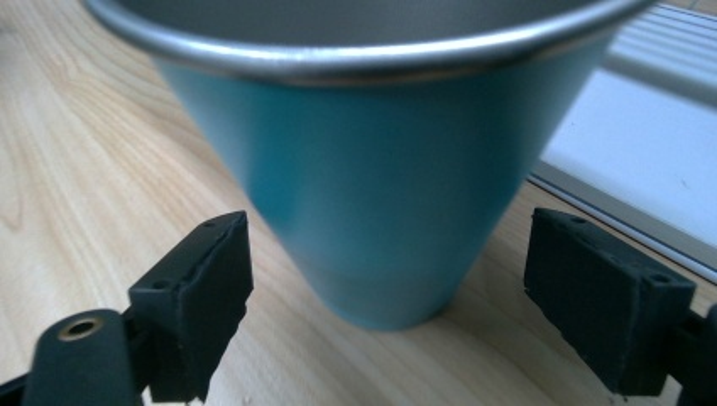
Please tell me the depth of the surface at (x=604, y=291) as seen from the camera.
roughly 2.8 in

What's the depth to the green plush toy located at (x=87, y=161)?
not found

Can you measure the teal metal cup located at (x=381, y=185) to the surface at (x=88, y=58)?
roughly 11.2 in

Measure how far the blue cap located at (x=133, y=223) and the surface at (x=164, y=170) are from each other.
can't see any blue cap

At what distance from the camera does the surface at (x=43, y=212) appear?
roughly 6.7 in

